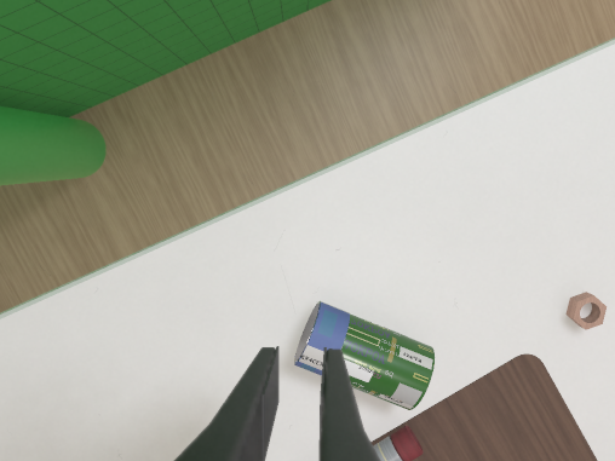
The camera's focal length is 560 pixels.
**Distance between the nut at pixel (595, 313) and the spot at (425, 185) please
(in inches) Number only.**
4.4

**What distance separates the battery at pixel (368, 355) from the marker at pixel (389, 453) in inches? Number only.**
2.4

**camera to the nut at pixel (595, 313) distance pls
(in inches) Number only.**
11.3

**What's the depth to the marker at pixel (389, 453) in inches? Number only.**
11.2

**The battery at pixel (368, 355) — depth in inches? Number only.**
10.2

